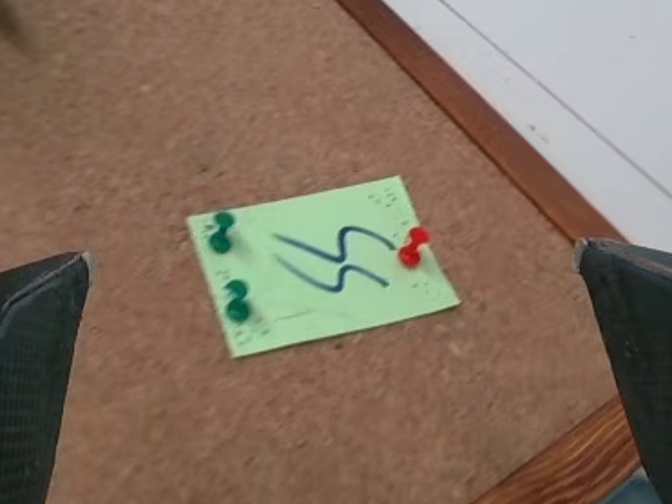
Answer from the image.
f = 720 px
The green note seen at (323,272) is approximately 6.6 cm in width.
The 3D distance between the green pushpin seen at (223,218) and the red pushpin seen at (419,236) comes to 6.1 cm.
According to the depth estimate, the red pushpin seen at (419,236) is 22.4 cm from the camera.
